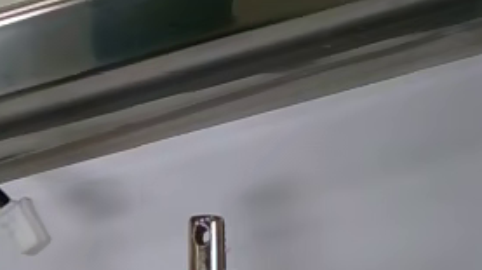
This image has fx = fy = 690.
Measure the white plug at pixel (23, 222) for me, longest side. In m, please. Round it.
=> 0.01 m.
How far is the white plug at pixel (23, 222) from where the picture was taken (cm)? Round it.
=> 13 cm.
